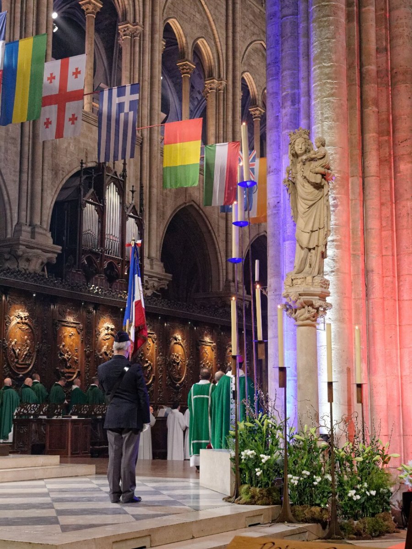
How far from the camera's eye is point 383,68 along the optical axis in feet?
36.8

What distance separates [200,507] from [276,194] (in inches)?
208

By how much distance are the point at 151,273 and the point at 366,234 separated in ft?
39.5

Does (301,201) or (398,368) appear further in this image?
(398,368)

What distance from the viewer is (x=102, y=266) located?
2027 centimetres

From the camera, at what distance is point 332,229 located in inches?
393

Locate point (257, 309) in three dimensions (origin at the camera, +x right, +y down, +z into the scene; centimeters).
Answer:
(51, 35, 736)

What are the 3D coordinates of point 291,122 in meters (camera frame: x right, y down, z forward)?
(1.23, -2.19, 10.73)

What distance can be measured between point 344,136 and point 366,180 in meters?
0.95

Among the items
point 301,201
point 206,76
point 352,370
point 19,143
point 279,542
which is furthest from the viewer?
point 206,76

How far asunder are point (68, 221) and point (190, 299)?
8954mm

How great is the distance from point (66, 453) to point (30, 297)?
494cm

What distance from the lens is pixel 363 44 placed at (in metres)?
11.1

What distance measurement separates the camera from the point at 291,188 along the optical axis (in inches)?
338

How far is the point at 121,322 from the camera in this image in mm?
20359

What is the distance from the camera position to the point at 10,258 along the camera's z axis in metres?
18.4

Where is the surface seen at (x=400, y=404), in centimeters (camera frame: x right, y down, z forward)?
(271, 181, 1037)

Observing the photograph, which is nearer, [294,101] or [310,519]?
[310,519]

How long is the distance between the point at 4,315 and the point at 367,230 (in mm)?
9346

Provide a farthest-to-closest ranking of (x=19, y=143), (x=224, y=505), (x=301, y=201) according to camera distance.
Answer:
(x=19, y=143)
(x=301, y=201)
(x=224, y=505)

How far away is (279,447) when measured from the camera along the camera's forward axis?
741cm

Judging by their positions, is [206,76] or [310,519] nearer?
[310,519]

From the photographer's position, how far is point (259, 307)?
290 inches
